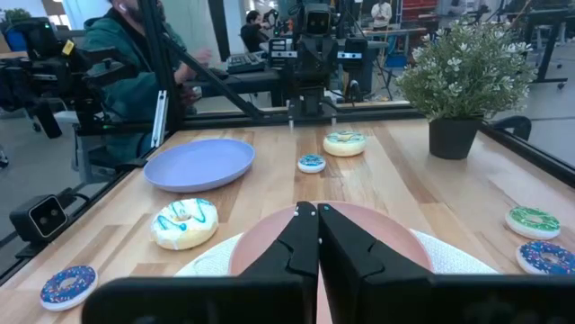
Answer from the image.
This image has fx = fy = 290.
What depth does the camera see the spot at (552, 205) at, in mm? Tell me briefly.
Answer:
About 382 millimeters.
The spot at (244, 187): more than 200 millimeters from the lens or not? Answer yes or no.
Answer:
Yes.
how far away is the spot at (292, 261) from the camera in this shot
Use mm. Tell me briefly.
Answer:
The depth is 64 millimeters.
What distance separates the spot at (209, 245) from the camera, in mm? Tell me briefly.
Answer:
It's roughly 357 millimeters from the lens.
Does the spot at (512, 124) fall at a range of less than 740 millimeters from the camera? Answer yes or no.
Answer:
Yes.
